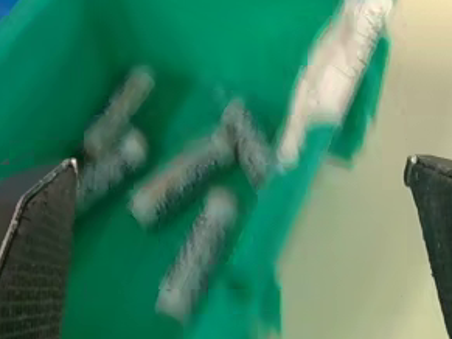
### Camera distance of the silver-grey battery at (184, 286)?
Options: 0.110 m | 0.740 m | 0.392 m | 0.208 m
0.208 m

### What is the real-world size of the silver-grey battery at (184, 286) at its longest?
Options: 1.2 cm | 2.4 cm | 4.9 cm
4.9 cm

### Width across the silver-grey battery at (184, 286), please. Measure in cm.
1.3 cm

